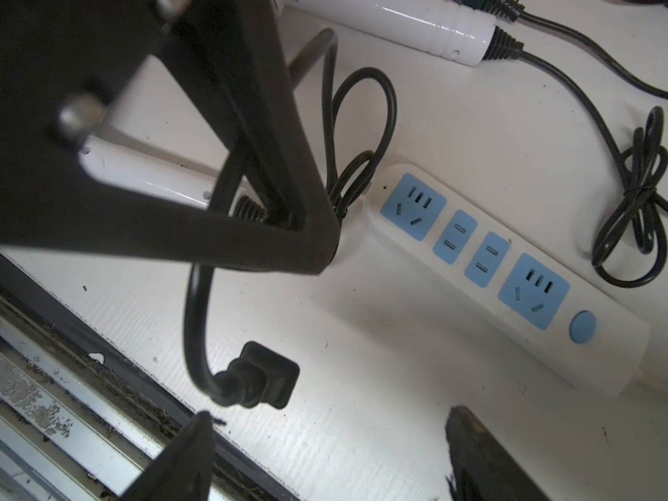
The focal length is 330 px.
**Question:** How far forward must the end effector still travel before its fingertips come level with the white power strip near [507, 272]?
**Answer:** 0.120 m

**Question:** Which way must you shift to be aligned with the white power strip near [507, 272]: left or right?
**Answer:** Right

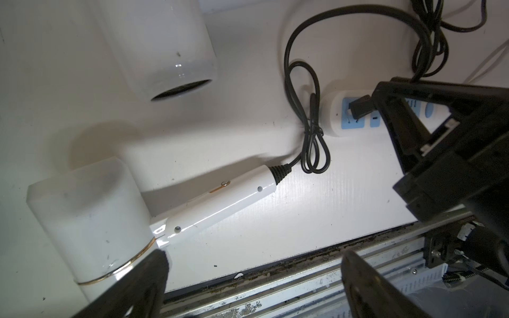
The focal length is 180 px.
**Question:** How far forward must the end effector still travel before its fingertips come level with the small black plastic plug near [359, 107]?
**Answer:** 0.141 m

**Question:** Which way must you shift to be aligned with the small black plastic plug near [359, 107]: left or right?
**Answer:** Right

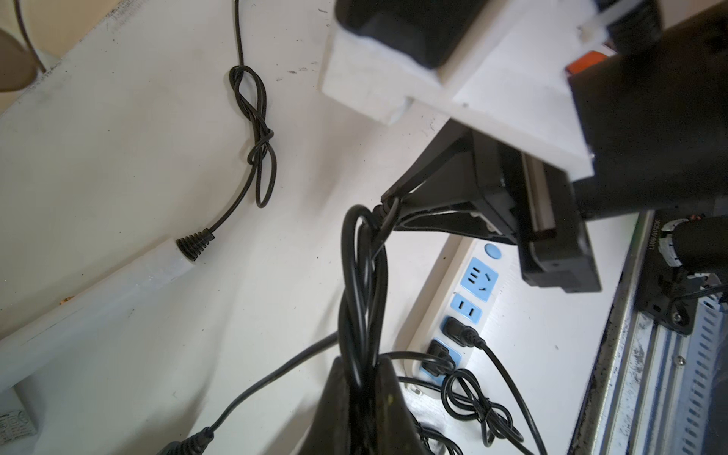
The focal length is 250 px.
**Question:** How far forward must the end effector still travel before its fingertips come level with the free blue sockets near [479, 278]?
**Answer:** 0.156 m

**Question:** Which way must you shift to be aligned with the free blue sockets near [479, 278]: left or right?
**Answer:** Right

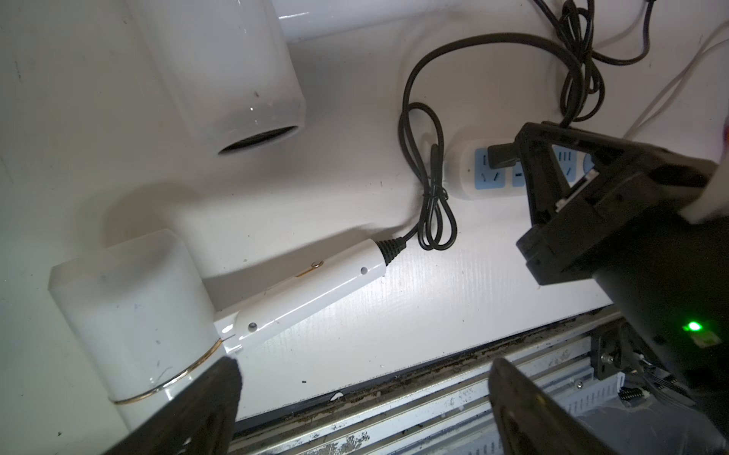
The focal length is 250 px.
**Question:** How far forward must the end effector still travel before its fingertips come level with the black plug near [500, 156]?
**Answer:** 0.165 m

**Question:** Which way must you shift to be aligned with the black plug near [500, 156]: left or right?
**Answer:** Right

